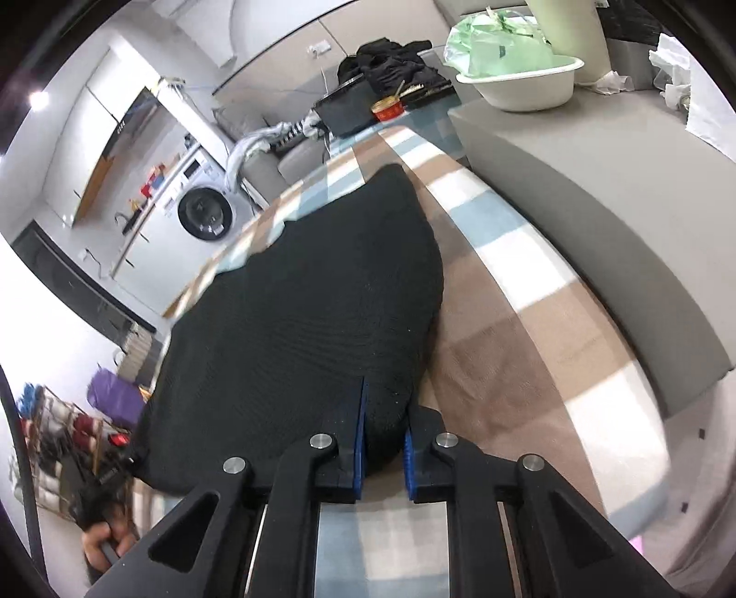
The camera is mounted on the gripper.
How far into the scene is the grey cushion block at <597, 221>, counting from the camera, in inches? 4.7 inches
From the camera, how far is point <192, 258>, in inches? 90.9 inches
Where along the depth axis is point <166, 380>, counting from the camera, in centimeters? 38.2 centimeters
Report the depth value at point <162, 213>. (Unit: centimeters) 187.3 centimeters
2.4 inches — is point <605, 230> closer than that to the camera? no
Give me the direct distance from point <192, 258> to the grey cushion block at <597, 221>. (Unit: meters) 2.987 meters
